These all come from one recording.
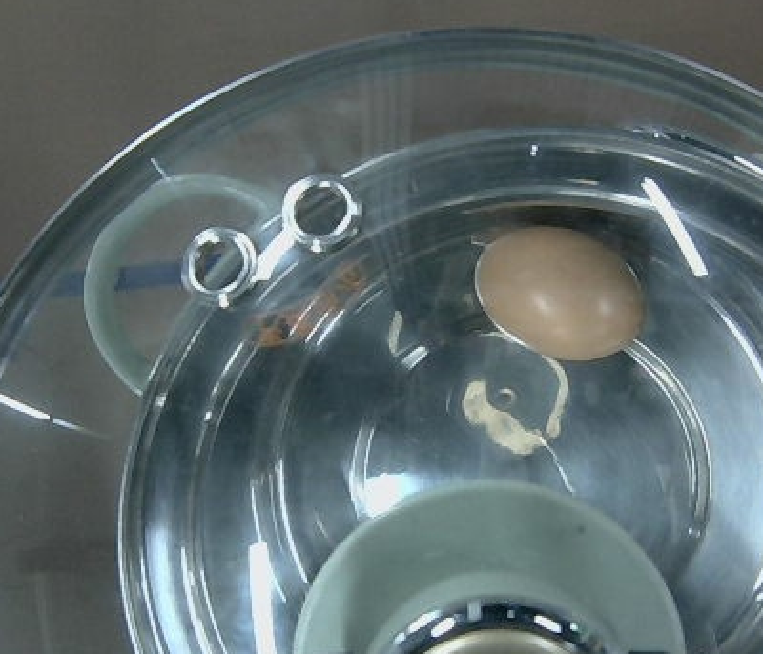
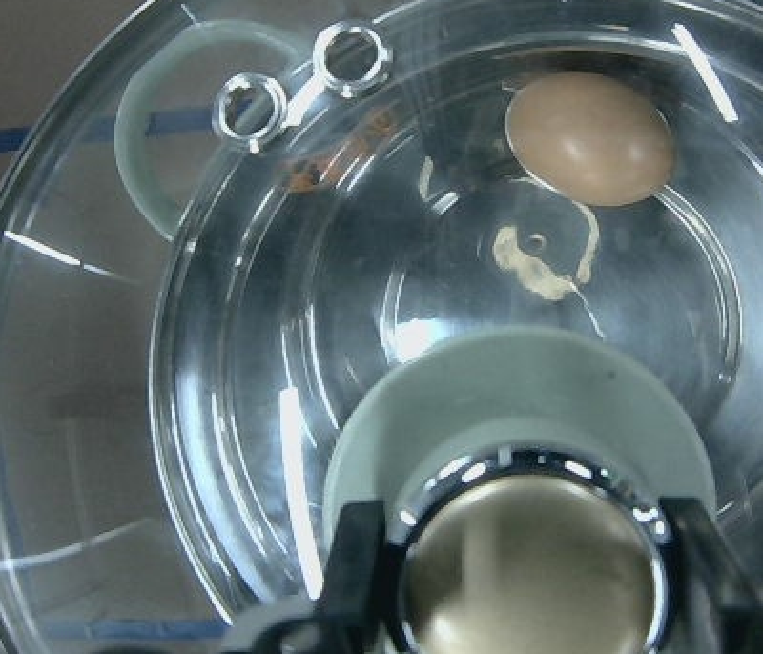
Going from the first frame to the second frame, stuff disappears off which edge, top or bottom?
top

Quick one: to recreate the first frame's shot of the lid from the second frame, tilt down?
no

